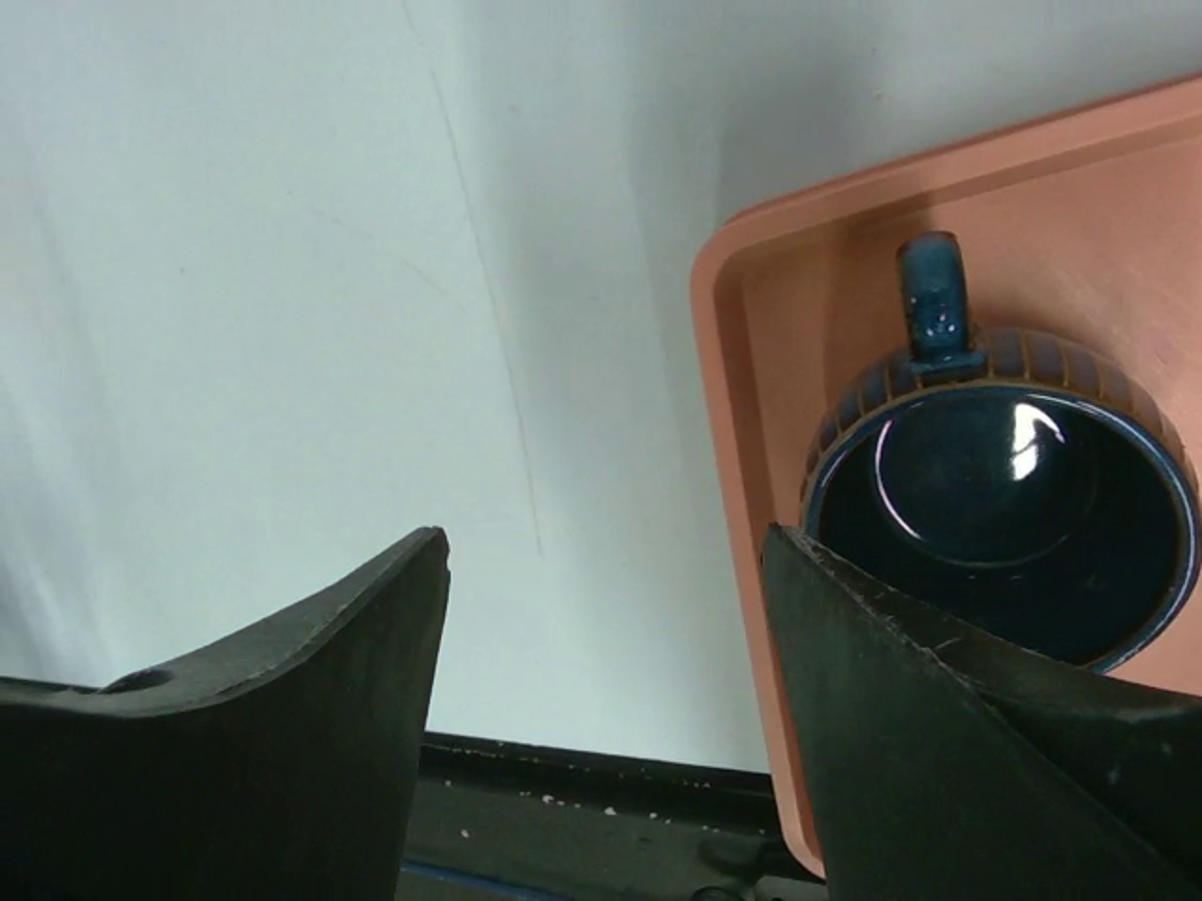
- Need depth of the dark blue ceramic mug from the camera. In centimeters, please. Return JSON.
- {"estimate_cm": 20.1}
